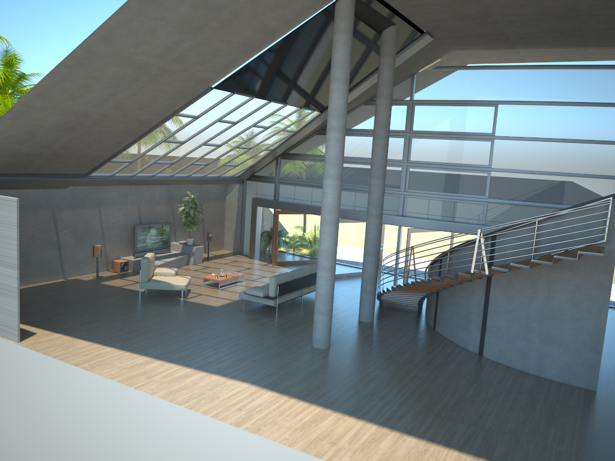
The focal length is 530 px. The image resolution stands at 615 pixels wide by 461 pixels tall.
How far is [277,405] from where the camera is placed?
8279 mm

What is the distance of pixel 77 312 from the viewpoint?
12.2 meters

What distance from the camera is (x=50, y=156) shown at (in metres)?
12.1

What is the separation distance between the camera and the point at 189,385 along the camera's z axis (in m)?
8.80

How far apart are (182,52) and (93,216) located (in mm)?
7668

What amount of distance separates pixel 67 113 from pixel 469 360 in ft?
30.9

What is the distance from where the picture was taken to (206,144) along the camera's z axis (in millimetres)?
14976

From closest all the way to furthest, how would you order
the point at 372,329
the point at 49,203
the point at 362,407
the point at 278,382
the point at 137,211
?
the point at 362,407, the point at 278,382, the point at 372,329, the point at 49,203, the point at 137,211

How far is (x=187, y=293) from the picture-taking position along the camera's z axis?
14.4m

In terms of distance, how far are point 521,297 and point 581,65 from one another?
7317 millimetres

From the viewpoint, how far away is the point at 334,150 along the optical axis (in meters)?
10.4

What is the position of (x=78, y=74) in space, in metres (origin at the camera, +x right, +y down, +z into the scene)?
(-4.00, -2.73, 9.31)

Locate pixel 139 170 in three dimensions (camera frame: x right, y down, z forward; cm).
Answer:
(-474, -170, 1504)

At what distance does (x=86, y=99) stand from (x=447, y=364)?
8.71 m

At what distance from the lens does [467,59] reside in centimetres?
1619

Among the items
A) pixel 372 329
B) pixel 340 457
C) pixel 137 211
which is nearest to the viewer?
pixel 340 457

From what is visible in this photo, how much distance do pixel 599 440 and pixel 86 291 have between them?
1192 centimetres

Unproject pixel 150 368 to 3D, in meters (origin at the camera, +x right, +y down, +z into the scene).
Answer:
(-2.76, 2.43, 9.37)

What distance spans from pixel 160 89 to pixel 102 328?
515cm

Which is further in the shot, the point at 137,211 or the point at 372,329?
the point at 137,211

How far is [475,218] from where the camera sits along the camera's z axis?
1541 cm

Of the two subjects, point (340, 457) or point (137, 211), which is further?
point (137, 211)

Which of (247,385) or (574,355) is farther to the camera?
(574,355)
